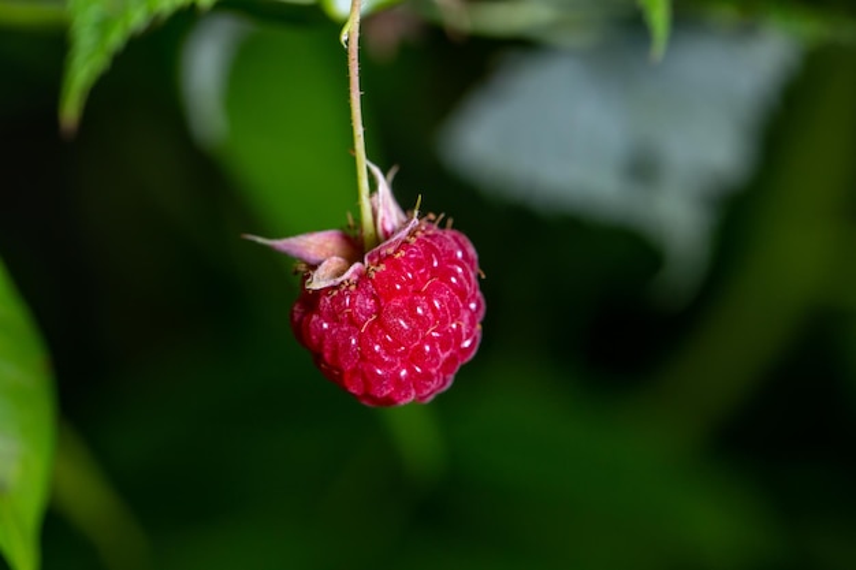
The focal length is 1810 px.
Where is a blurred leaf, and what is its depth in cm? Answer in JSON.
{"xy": [626, 134], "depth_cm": 24.4}
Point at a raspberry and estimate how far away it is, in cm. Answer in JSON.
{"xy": [389, 305], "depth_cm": 15.2}
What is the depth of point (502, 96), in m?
0.245
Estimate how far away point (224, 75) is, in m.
0.222
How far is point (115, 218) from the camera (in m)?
0.324
